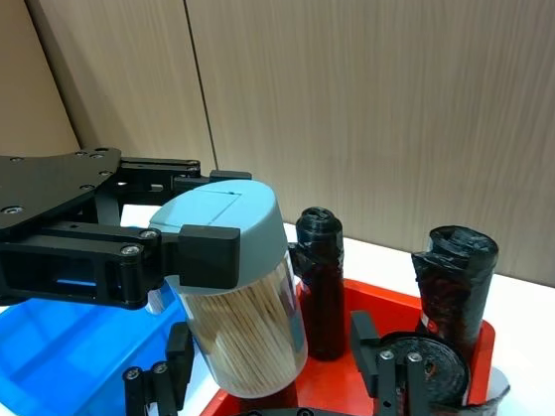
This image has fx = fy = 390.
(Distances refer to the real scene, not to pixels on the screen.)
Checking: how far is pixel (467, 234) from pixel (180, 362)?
Around 0.236 m.

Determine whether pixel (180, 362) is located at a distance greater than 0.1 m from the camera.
Yep.

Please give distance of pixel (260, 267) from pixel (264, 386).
Around 0.052 m.

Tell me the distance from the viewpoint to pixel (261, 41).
Around 0.506 m.

